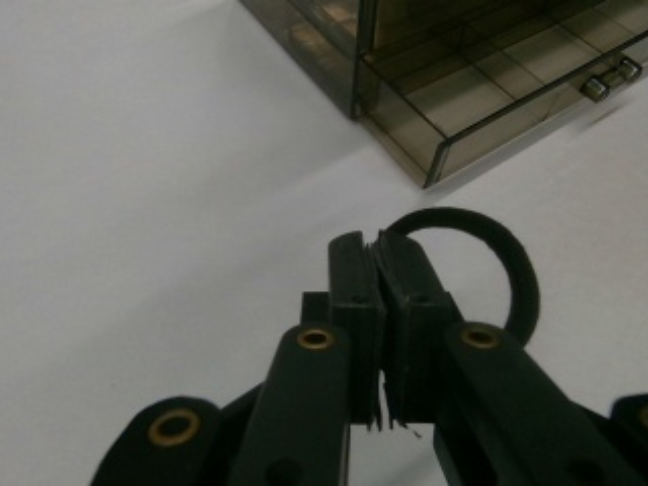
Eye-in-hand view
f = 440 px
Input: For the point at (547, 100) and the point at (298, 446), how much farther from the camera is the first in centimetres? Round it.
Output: 15 centimeters.
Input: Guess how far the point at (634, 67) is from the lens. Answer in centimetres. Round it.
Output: 22 centimeters.
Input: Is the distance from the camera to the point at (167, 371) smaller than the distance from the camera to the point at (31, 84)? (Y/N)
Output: Y.
